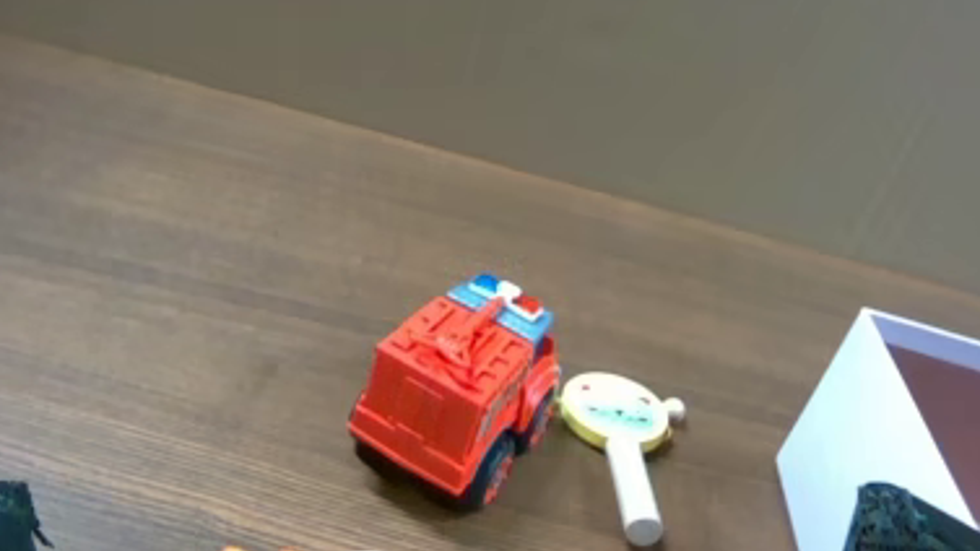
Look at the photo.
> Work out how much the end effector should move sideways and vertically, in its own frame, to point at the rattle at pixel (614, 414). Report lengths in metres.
right: 0.077 m, then down: 0.177 m
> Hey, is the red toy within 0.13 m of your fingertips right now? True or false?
false
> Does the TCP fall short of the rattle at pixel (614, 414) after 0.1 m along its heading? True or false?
true
